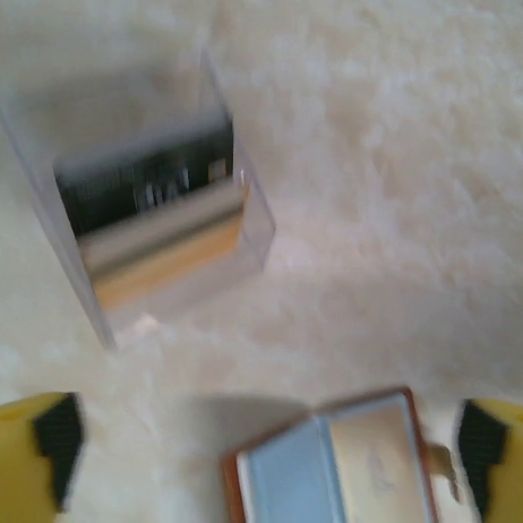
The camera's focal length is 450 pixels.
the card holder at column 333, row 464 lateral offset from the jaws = right: 3.9 centimetres
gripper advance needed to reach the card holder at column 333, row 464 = 11.5 centimetres
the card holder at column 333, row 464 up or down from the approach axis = down
